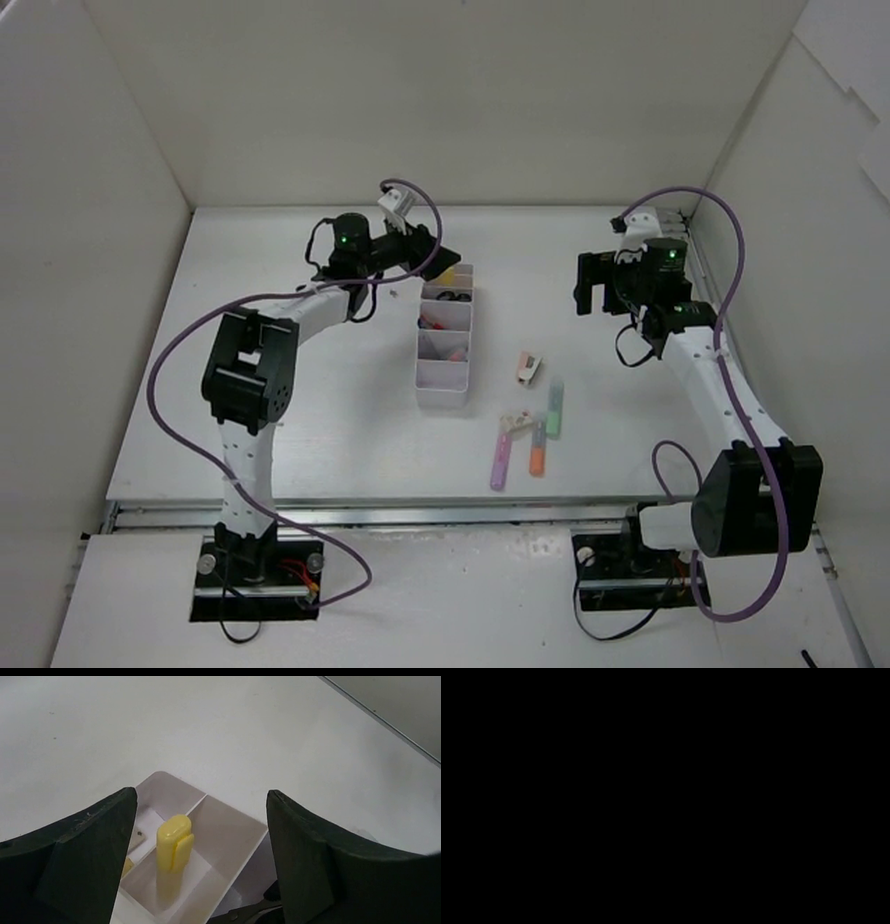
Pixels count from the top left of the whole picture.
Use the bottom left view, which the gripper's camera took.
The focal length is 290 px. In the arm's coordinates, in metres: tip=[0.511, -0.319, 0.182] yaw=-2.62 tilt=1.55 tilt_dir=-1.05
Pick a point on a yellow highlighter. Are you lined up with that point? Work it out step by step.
Yellow highlighter: at (173, 849)
Where the gripper would land if lowered straight down: (182, 821)
Gap right in the picture ≈ -0.001 m
Gap up in the picture ≈ -0.013 m
Picture right, in the arm's axes = (cos(yaw), sin(yaw)) = (cos(-2.62), sin(-2.62)) = (-0.867, -0.498)
Picture up, in the arm's axes = (-sin(yaw), cos(yaw)) = (0.498, -0.867)
Move = gap right · picture right + gap up · picture up = -0.001 · (-0.867, -0.498) + (-0.013) · (0.498, -0.867) = (-0.006, 0.012) m
Target = tip + move = (0.511, -0.319) + (-0.006, 0.012) = (0.505, -0.307) m
Distance to move = √((-0.006)² + 0.012²) = 0.013 m
Lined up (within 0.02 m)? 0.013 < 0.02, so yes
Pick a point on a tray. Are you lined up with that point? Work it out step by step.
Tray: at (232, 811)
Where the gripper would land if lowered straight down: (182, 821)
Gap right in the picture ≈ 0.042 m
Gap up in the picture ≈ 0.025 m
Picture right, in the arm's axes = (cos(yaw), sin(yaw)) = (cos(-2.62), sin(-2.62)) = (-0.867, -0.498)
Picture up, in the arm's axes = (-sin(yaw), cos(yaw)) = (0.498, -0.867)
Move = gap right · picture right + gap up · picture up = 0.042 · (-0.867, -0.498) + 0.025 · (0.498, -0.867) = (-0.024, -0.043) m
Target = tip + move = (0.511, -0.319) + (-0.024, -0.043) = (0.487, -0.362) m
Distance to move = √((-0.024)² + (-0.043)²) = 0.049 m
Lined up (within 0.02 m)? 0.049 ≥ 0.02, so no
